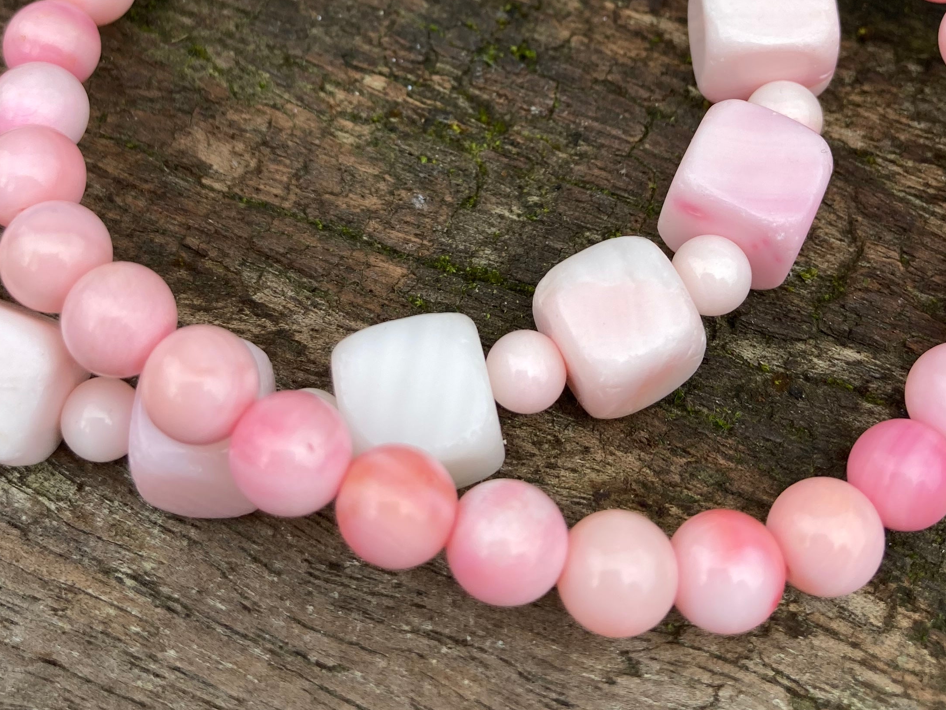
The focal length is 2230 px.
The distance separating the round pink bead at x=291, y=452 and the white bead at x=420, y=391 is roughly 0.8 cm.
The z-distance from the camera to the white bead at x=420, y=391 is 11.2 cm.
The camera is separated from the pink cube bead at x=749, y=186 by 11.7 cm.
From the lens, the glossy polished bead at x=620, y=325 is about 11.4 cm away.
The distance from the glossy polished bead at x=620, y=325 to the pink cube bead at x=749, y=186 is 1.0 cm.
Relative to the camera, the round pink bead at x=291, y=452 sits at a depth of 10.7 cm.
